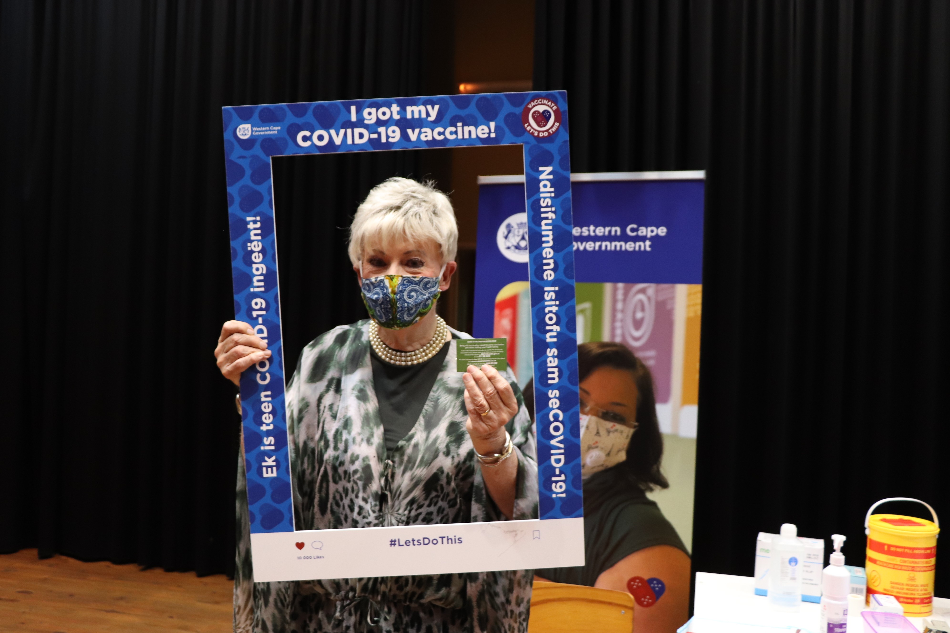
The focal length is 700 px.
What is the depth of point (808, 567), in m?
1.86
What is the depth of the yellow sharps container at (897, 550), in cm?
178.8
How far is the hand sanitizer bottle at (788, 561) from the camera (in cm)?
182.7
